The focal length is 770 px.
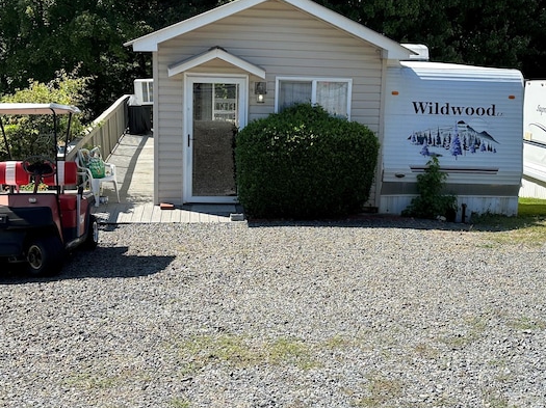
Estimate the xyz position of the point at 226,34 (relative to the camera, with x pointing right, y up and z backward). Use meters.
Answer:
(-0.73, 2.64, -11.95)

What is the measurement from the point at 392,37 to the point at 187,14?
6.62m

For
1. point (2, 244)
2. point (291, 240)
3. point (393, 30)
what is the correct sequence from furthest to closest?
point (393, 30)
point (291, 240)
point (2, 244)

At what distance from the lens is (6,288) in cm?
784

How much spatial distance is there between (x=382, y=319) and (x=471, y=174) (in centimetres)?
618

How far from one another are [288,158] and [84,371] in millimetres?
6039

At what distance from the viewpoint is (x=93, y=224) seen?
942cm

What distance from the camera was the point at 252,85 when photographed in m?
12.1

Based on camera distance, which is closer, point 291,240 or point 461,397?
point 461,397

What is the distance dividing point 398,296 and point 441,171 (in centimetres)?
514

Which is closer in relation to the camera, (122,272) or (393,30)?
(122,272)

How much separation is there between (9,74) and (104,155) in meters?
6.18

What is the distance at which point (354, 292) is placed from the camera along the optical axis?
309 inches

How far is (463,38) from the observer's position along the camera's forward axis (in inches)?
994

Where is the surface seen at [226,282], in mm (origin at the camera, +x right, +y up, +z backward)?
(-494, -835, -8116)

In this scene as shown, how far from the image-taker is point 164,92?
11.9m

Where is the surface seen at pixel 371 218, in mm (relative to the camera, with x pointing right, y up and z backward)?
(1553, -229, -12051)

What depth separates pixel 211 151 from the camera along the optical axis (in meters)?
12.3

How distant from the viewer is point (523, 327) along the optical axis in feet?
22.3

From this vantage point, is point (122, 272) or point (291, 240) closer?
point (122, 272)

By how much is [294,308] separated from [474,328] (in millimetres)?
1655

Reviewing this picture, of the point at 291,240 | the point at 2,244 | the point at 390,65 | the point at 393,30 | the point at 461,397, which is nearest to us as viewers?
the point at 461,397

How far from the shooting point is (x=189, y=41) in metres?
11.9
